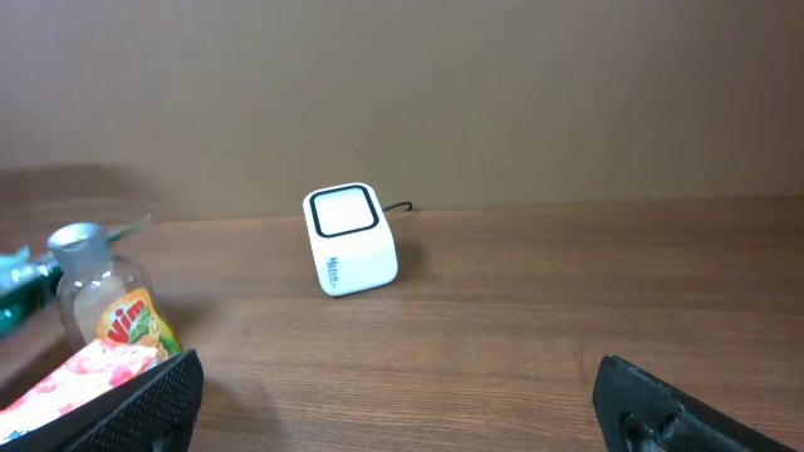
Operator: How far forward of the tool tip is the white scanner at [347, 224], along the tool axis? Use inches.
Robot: Still 13.7in.
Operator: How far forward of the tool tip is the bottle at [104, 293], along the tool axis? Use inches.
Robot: Still 6.5in.
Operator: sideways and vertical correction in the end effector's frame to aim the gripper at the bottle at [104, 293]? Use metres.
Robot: Shift 0.208m to the left and 0.091m down.
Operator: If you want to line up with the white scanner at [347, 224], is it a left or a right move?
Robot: The answer is left.
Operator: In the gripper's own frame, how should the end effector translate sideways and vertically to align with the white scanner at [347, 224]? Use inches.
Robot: Go 2.4in to the left and 4.7in down.
